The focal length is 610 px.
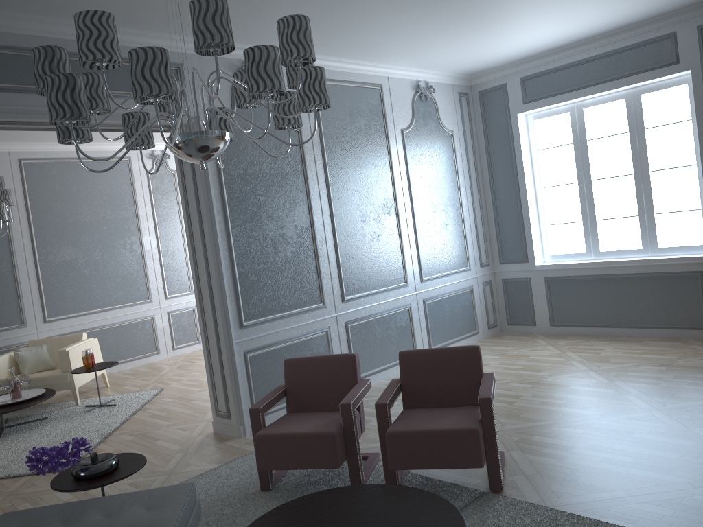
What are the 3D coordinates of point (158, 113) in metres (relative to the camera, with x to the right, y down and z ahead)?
(-0.56, -0.40, 1.77)

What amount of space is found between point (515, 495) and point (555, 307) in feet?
11.7

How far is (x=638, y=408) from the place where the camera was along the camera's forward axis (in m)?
3.76

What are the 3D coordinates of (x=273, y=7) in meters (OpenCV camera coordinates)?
(-0.48, -1.50, 3.73)

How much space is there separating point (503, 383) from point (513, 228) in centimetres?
214

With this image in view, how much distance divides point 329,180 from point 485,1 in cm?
177

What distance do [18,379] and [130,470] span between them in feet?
10.6

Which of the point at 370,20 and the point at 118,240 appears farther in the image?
the point at 118,240

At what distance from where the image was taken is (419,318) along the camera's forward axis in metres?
5.65

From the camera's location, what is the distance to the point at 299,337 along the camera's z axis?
4.63m

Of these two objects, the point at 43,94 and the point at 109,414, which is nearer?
the point at 43,94

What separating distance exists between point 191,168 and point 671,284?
4143 millimetres

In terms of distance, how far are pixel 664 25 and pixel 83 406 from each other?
6.16 meters

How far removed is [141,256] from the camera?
300 inches

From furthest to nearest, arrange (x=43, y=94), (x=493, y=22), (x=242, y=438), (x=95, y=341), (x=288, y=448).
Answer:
(x=95, y=341) → (x=493, y=22) → (x=242, y=438) → (x=288, y=448) → (x=43, y=94)

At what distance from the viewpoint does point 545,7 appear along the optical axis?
4451 mm

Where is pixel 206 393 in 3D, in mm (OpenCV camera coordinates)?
(-1343, 1302, 5631)

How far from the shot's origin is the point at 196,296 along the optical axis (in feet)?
14.4

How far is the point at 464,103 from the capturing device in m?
6.38

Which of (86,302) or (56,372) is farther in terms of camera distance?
(86,302)

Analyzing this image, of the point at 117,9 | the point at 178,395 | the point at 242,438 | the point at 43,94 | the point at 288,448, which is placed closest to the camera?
the point at 43,94

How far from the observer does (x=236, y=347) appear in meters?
4.24

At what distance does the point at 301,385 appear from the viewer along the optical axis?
3539 mm
